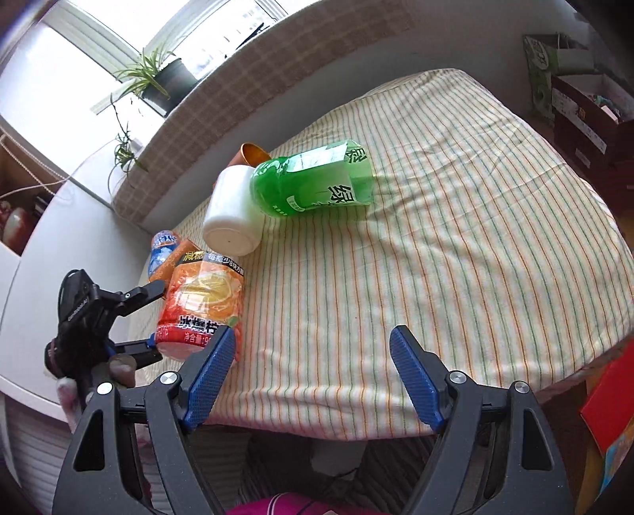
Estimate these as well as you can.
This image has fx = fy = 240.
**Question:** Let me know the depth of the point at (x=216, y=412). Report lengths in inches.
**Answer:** approx. 8.0 in

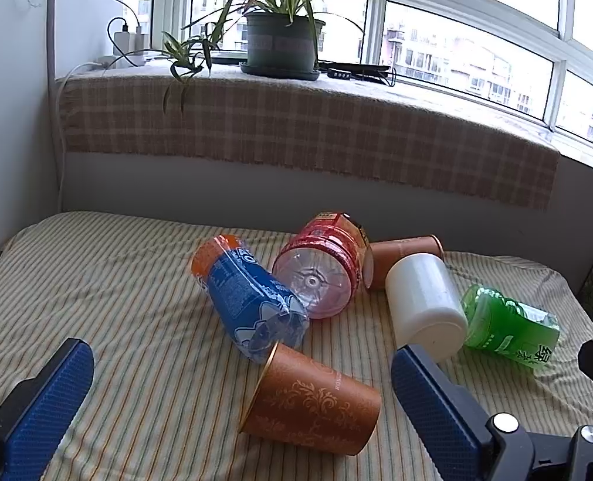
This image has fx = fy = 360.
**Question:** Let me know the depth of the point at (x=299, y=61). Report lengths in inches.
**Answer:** approx. 22.8 in

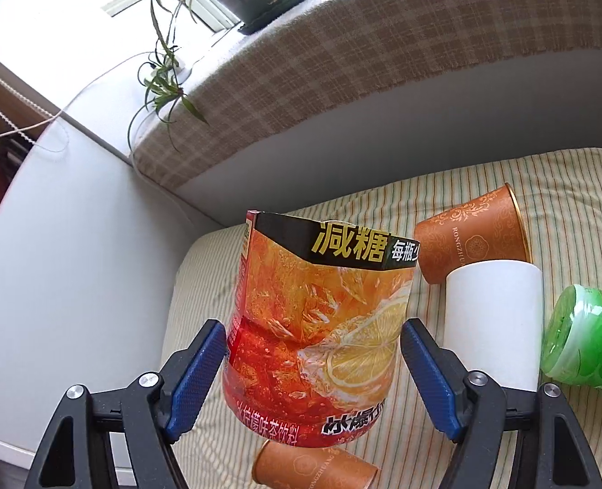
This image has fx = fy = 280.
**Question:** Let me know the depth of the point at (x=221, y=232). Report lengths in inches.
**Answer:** approx. 18.6 in

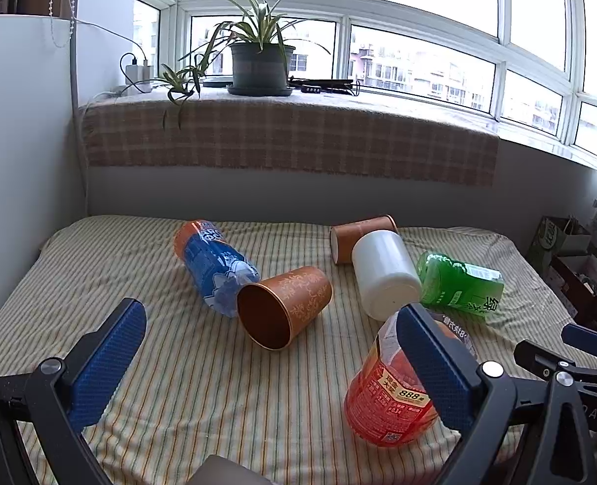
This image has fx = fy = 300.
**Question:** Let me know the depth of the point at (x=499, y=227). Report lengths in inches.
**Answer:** approx. 27.2 in

